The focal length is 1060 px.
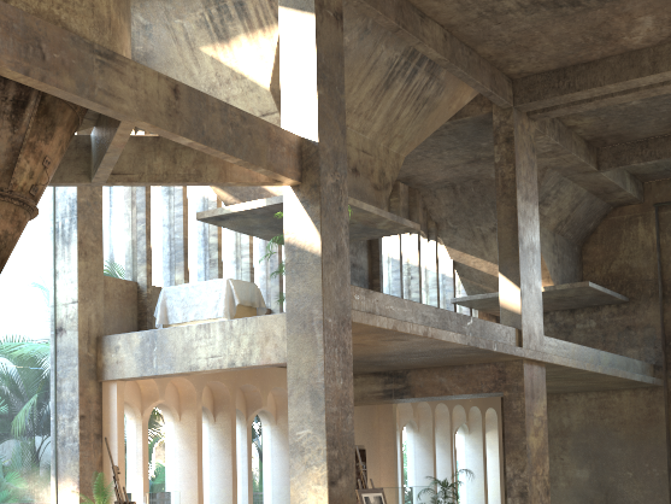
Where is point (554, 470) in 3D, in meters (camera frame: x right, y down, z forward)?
(6.10, 6.05, 28.92)

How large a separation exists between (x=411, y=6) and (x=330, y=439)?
25.4 feet

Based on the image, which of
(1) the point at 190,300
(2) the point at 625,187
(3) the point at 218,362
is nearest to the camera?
(3) the point at 218,362

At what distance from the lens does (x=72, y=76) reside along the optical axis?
36.8 feet

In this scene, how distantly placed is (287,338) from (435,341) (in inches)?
143

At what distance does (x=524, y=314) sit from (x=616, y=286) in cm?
926

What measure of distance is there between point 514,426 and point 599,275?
10.2 m

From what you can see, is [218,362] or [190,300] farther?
[190,300]

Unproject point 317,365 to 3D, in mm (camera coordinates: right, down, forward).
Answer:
(-241, 1519, 14057)

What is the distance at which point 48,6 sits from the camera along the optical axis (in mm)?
11260

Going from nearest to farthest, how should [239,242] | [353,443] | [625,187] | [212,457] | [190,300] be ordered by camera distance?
[353,443] < [190,300] < [212,457] < [239,242] < [625,187]

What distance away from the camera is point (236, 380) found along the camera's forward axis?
19.3 meters

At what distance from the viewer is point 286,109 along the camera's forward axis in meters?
15.0

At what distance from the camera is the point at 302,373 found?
1417 cm

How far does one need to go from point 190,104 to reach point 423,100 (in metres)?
8.23

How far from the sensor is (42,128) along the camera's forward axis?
11967mm

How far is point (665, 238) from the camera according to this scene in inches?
1134

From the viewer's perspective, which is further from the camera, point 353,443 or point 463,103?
point 463,103

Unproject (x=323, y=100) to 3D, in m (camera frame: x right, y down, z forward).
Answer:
(-0.17, -2.03, 14.88)

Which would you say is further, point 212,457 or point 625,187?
point 625,187

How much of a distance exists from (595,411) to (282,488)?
37.9 feet

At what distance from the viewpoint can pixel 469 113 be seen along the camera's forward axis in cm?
2182

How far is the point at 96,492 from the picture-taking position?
618 inches
